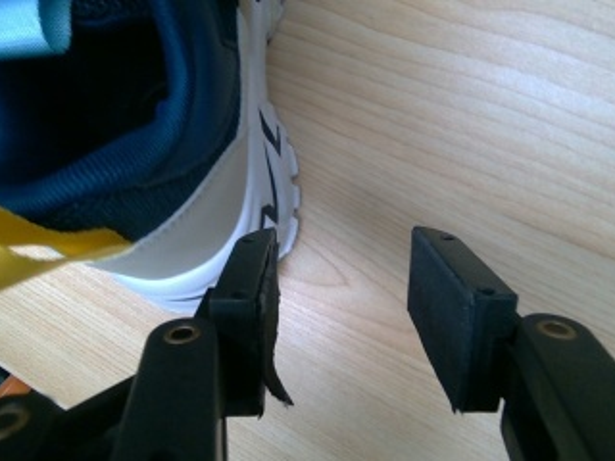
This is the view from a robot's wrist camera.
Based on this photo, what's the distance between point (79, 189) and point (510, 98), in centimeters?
15.4

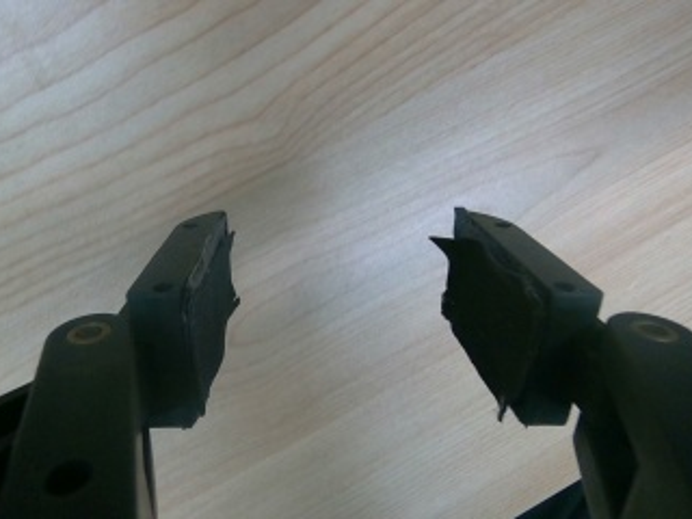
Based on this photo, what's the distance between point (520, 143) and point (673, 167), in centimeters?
6.6

